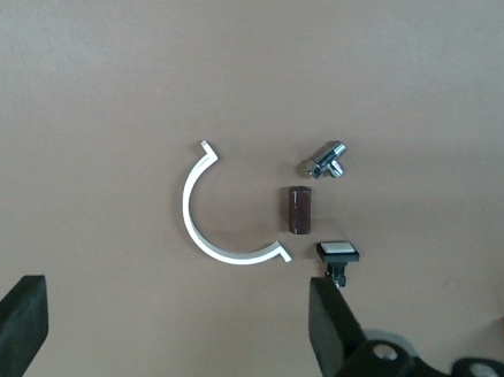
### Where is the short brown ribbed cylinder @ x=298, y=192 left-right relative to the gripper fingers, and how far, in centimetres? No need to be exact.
Close to 13 centimetres right.

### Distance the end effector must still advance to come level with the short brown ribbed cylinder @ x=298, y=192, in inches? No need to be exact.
Close to 17 inches.

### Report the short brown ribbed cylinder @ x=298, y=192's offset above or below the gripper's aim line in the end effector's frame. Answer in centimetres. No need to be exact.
It's 5 centimetres down.

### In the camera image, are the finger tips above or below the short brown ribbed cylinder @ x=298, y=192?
The finger tips appear below the short brown ribbed cylinder @ x=298, y=192 in the camera image.

